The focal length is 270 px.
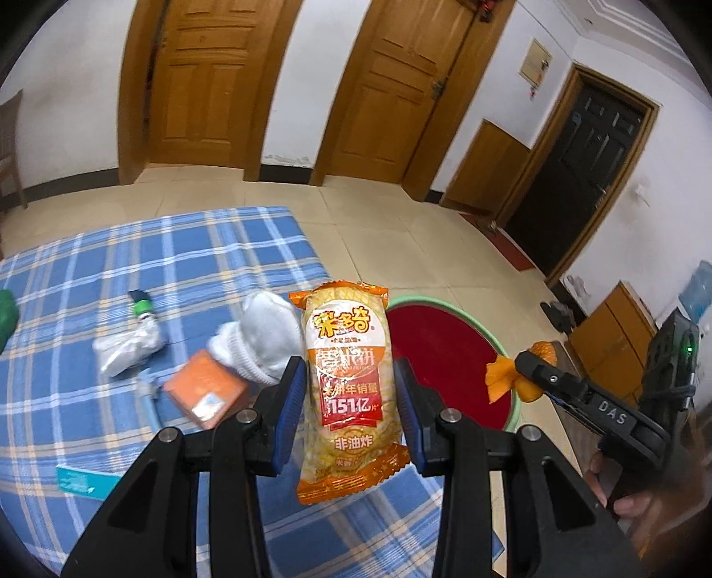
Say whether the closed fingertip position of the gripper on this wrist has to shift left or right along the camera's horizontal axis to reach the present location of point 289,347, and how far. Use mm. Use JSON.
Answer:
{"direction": "left", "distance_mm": 32}

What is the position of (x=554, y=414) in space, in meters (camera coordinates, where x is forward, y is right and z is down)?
(0.987, 1.003, 0.597)

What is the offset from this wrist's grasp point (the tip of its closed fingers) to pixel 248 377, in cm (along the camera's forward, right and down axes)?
(2.5, -6.4, 1.7)

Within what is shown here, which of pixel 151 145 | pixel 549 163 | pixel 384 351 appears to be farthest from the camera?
pixel 549 163

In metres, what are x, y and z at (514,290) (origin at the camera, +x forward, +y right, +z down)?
(1.664, 1.123, -0.028)

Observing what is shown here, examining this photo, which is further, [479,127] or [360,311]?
[479,127]

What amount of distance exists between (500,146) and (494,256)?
993mm

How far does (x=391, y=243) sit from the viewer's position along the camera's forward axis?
1.53m

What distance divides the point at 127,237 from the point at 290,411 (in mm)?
365

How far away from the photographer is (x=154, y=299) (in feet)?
0.77

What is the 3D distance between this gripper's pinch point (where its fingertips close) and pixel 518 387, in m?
0.15

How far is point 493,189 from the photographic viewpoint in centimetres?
222.7

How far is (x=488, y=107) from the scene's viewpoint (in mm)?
1569

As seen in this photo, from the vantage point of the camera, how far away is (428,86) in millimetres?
1610

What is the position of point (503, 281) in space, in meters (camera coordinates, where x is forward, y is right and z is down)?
(1.694, 1.041, -0.087)

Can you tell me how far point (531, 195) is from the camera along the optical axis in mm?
2162

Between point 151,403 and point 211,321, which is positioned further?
point 211,321

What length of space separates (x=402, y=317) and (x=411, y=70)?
202.3cm

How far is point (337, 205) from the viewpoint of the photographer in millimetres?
1658

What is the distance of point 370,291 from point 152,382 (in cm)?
18.6

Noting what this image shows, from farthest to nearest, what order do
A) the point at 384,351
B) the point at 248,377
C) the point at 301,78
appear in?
the point at 301,78, the point at 248,377, the point at 384,351

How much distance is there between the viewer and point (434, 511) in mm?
172

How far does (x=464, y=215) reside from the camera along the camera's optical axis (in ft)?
7.57

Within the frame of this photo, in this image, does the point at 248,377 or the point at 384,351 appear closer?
the point at 384,351

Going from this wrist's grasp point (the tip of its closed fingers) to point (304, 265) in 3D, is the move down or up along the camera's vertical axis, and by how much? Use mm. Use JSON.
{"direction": "up", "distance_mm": 71}

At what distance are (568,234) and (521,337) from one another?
1.35m

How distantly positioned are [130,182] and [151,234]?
5.342 feet
